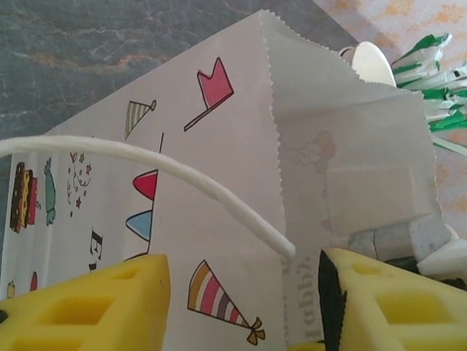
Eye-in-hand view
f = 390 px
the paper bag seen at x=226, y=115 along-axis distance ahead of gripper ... 4.2 centimetres
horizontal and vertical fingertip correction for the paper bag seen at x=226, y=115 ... left: 0.6 centimetres and up: 2.2 centimetres
